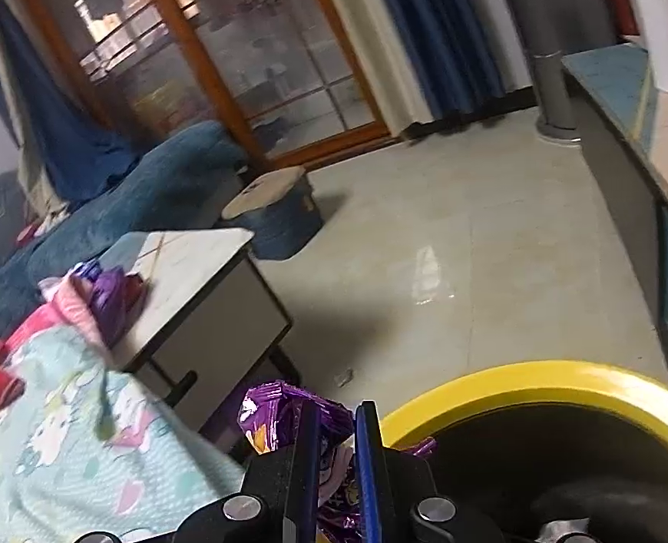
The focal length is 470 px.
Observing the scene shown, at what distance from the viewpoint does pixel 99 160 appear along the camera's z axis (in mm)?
2371

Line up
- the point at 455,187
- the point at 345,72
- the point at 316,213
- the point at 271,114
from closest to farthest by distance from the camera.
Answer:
the point at 455,187 → the point at 316,213 → the point at 345,72 → the point at 271,114

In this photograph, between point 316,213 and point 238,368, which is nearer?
point 238,368

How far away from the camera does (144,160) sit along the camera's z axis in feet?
6.964

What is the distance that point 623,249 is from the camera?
1.014m

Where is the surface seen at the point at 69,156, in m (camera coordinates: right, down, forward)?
(-1.487, -0.670, 2.309)

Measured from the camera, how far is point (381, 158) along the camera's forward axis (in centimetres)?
212.2

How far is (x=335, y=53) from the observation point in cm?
216.6

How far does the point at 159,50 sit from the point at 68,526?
8.602 feet

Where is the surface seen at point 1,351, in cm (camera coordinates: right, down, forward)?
(-60.0, 13.3, 68.6)

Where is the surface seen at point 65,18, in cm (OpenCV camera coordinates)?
(-163.2, -158.0, 224.0)

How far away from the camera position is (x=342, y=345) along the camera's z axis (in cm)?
121.6

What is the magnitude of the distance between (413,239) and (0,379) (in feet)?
4.006

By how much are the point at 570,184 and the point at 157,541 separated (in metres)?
1.505

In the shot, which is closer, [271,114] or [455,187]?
[455,187]

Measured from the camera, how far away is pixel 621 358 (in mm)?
797

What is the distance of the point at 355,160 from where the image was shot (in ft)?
7.310

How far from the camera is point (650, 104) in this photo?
0.635 meters

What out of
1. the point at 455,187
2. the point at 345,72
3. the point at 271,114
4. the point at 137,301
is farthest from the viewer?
the point at 271,114

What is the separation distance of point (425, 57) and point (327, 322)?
1.160 meters

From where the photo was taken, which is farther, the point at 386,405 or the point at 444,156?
the point at 444,156

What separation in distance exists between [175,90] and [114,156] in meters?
0.508

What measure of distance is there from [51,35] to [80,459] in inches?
114.66
